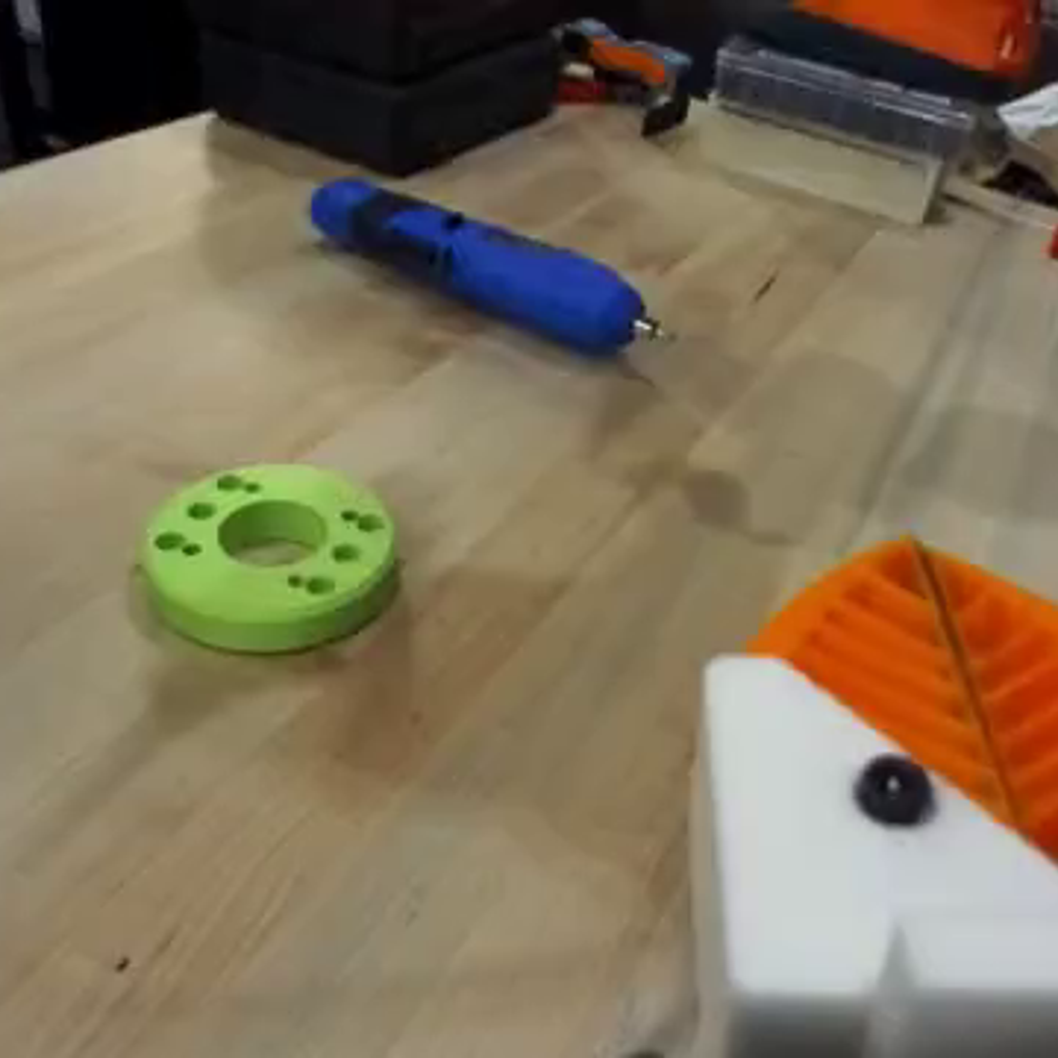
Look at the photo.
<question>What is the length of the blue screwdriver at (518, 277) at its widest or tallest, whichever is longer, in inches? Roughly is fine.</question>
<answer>8 inches</answer>
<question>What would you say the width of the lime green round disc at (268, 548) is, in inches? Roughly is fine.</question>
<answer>3 inches</answer>
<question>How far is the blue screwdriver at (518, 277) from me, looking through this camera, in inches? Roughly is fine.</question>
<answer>22 inches</answer>
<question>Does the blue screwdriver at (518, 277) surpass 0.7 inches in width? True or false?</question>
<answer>true</answer>
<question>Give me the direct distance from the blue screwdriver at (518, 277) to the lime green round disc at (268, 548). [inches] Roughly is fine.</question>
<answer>9 inches</answer>
